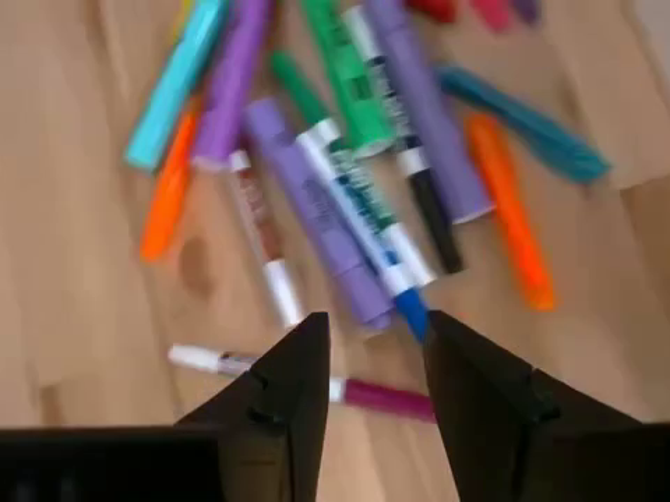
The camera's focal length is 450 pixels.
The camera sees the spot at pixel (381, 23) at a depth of 21 centimetres.
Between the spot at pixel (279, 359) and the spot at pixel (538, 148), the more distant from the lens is the spot at pixel (538, 148).
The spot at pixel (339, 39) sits 21 centimetres from the camera.
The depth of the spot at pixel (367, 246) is 20 centimetres.
